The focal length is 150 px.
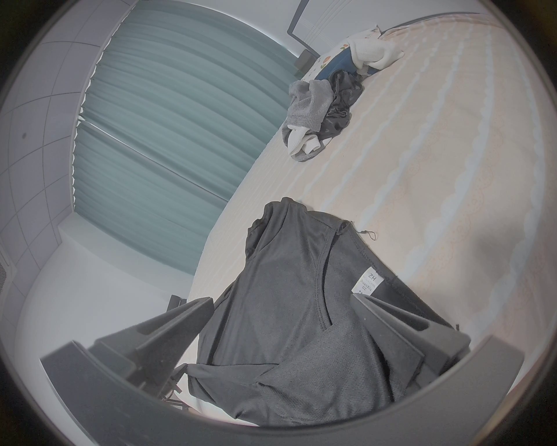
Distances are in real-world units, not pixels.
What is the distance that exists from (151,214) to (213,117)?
1.50 m

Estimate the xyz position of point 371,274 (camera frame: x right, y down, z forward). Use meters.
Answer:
(0.090, 0.050, 0.127)

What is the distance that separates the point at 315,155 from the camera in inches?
13.47

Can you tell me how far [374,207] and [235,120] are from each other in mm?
1612

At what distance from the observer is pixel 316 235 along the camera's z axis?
0.21 metres

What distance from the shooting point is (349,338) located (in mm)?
111

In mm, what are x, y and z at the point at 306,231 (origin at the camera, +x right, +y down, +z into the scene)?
(44, 14, 231)

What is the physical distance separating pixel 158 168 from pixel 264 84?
1474mm

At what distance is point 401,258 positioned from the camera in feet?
0.37

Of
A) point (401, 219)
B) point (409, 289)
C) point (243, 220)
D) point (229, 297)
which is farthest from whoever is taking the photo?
point (243, 220)

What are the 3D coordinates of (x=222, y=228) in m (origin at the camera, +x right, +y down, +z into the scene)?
(-0.386, 0.035, 1.005)

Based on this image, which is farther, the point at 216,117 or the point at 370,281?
the point at 216,117

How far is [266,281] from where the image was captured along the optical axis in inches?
10.17

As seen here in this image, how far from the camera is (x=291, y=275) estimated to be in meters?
0.22

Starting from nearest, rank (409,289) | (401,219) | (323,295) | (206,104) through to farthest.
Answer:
(409,289)
(401,219)
(323,295)
(206,104)

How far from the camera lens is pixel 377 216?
151 millimetres

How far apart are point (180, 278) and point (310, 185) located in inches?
111.94

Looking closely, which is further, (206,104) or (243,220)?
(206,104)

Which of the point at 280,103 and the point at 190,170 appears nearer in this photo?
the point at 280,103

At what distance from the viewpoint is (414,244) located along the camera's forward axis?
105 mm

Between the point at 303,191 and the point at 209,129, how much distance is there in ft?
4.98

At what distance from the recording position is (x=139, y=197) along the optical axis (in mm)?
1512

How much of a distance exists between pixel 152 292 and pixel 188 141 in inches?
87.77
